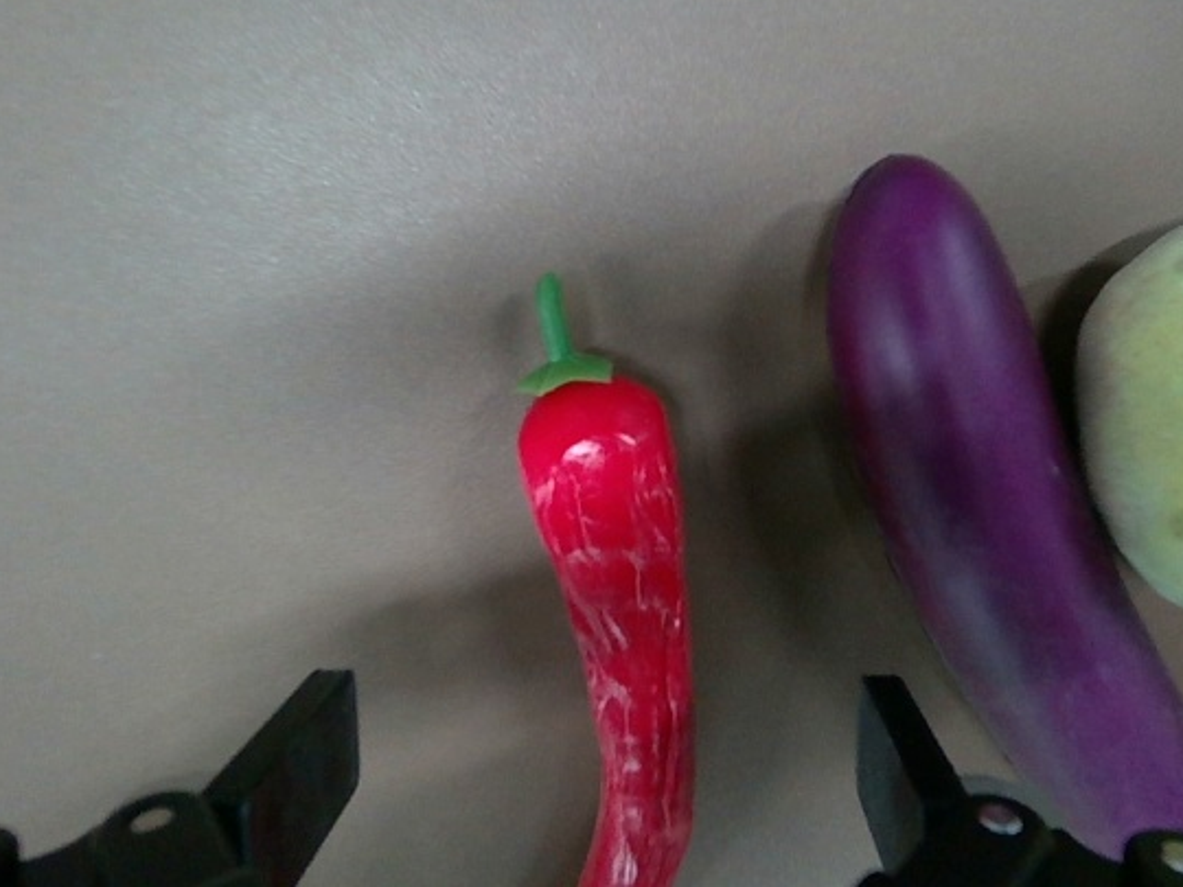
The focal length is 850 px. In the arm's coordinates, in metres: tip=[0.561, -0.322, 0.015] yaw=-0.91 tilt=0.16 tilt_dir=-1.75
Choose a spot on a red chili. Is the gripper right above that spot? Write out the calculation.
Red chili: at (610, 594)
Spot straight below the gripper: (610, 687)
Offset right in the picture ~ 0.000 m
Offset up in the picture ~ 0.020 m
Picture right, in the arm's axes = (cos(yaw), sin(yaw)) = (cos(-0.91), sin(-0.91)) = (0.614, -0.790)
Picture up, in the arm's axes = (-sin(yaw), cos(yaw)) = (0.790, 0.614)
Move = offset right * picture right + offset up * picture up = 0.000 * (0.614, -0.790) + 0.020 * (0.790, 0.614) = (0.016, 0.012) m
Goal = tip + move = (0.561, -0.322) + (0.016, 0.012) = (0.577, -0.310) m
Length of the move = sqrt(0.016**2 + 0.012**2) = 0.02000 m
Lined up (within 0.02 m)? 0.02000 >= 0.02, so no
